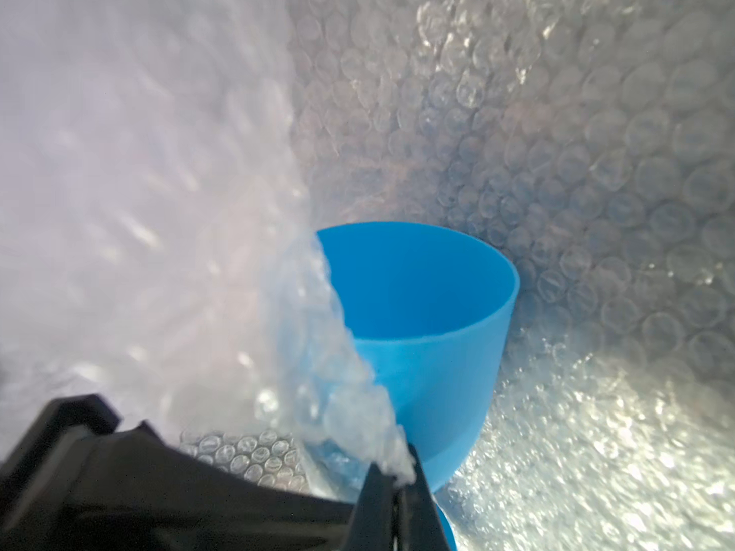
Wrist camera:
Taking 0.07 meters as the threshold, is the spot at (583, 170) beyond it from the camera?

Yes

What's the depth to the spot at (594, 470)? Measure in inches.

4.5 inches

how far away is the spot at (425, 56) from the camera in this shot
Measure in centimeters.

13.5 centimeters

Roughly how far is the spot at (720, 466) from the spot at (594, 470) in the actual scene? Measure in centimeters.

3.7 centimeters

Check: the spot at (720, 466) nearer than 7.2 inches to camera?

Yes

